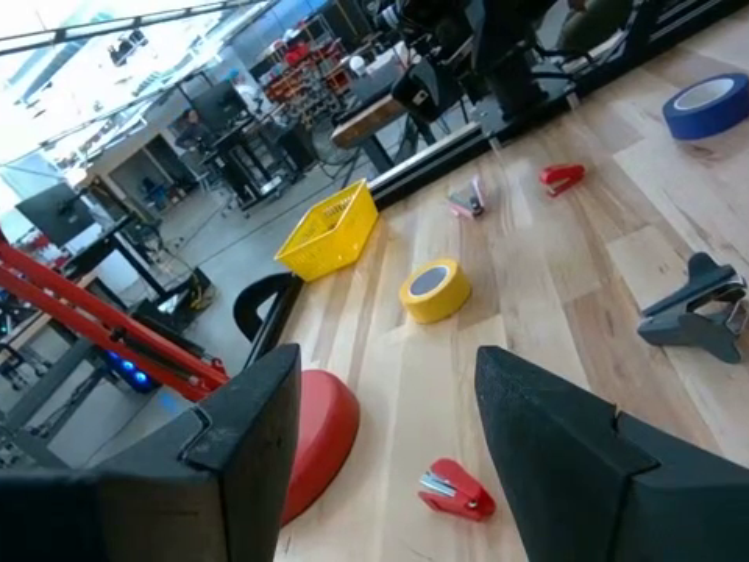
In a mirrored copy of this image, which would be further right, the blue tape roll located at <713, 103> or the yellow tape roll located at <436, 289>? The yellow tape roll
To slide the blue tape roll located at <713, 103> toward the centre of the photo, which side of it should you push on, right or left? Right
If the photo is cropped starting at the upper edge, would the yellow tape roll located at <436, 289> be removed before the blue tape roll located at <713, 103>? No
